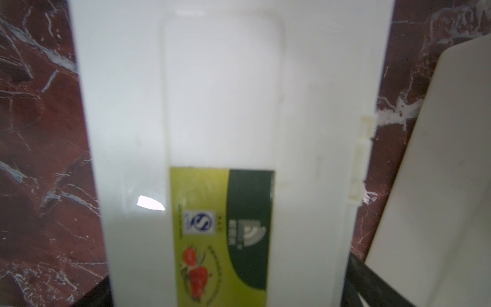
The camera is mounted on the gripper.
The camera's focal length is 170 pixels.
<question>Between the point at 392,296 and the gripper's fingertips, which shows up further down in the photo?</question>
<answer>The point at 392,296.</answer>
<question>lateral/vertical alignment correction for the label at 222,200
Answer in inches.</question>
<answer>0.2 inches left, 2.0 inches up.</answer>
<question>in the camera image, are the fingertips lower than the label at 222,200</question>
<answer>Yes.</answer>
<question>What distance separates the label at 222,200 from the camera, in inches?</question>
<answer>Around 2.1 inches.</answer>
